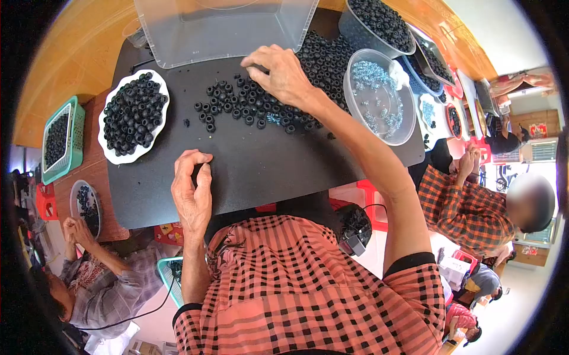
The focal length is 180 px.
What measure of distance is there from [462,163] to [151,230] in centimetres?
156.0

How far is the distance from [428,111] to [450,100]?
31.7 centimetres

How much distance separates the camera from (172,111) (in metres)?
0.269

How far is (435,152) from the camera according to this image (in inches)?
26.35

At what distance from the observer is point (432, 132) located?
1.903 ft

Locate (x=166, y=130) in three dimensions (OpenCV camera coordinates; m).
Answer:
(-0.223, -0.076, 0.264)

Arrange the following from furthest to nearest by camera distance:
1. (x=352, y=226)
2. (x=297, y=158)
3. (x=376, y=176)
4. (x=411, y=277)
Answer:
1. (x=352, y=226)
2. (x=297, y=158)
3. (x=376, y=176)
4. (x=411, y=277)

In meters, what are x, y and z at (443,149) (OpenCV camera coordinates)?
(0.754, -0.115, 0.669)

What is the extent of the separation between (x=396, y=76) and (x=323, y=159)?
320mm

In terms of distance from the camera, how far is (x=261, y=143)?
31.4cm

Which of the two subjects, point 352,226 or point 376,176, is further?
point 352,226

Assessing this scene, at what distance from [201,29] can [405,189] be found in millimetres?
509

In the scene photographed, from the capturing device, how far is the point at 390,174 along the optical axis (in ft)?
0.828

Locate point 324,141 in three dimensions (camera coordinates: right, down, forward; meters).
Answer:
(0.067, -0.062, 0.357)

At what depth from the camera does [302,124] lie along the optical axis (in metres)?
0.327

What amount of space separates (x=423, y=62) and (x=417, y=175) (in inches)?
20.22

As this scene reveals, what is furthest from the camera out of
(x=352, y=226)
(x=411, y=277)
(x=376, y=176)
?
(x=352, y=226)

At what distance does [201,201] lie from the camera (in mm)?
231

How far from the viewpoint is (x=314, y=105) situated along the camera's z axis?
252mm

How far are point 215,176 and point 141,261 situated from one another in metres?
0.710

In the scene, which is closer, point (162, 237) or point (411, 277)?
point (411, 277)

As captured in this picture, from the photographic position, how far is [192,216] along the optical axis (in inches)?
8.94

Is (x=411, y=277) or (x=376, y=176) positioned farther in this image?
(x=376, y=176)
